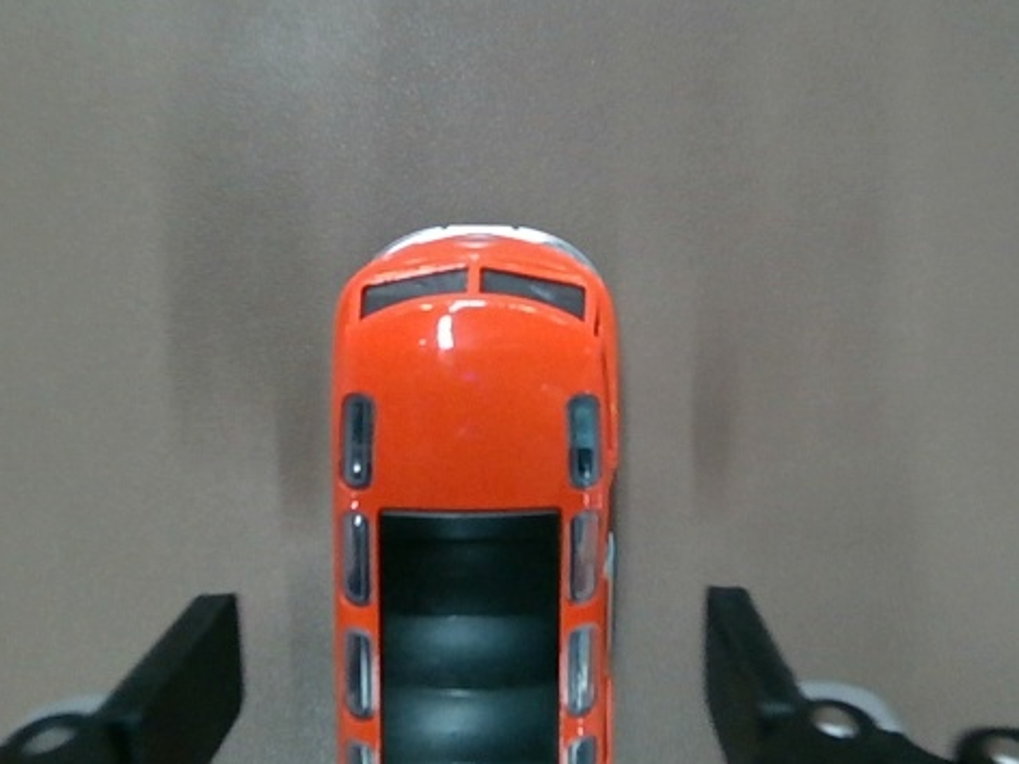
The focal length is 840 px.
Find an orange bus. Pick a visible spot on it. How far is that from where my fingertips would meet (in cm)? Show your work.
Where the fingertips would meet: at (476, 612), depth ~ 16.4 cm
Orange bus: at (476, 331), depth ~ 12.4 cm
Ahead = object depth - fingertip depth = 12.4 - 16.4 = -4.0 cm
Right of the fingertips ~ 0.2 cm
Down from the fingertips ~ -5.7 cm
Straight-line distance = sqrt(ahead**2 + right**2 + down**2) = sqrt((-4.0)**2 + 0.2**2 + (-5.7)**2) = 7.0 cm
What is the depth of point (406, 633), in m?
0.12
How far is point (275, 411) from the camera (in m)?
0.17
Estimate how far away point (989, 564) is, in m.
0.18
